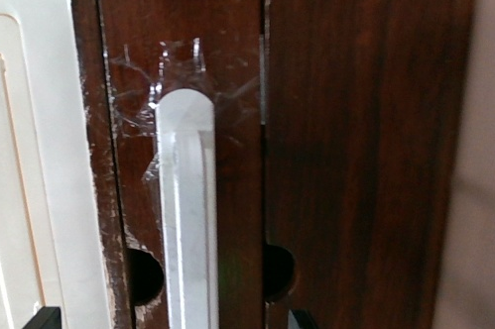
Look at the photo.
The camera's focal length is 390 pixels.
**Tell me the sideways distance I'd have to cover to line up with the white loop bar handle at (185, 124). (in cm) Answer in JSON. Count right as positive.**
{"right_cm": 0.4}

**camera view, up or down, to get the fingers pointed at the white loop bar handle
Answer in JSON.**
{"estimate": "up"}

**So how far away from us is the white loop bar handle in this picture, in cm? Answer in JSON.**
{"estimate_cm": 20.4}

